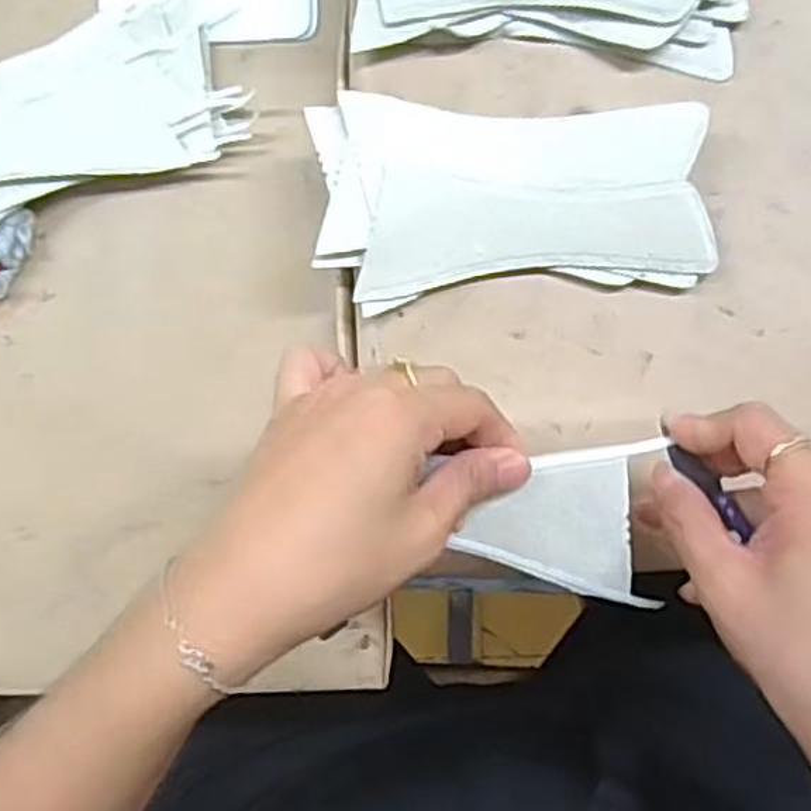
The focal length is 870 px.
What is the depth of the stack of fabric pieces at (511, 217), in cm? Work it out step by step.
Opposite edges: (313, 258), (715, 237)
Actual size ≈ 18.1 cm
Apparent size = √((715 − 313)² + (258 − 237)²) = 403 px
Distance = focal length × actual size ÷ apparent size = 870 × 18.1 ÷ 403 = 39.1 cm
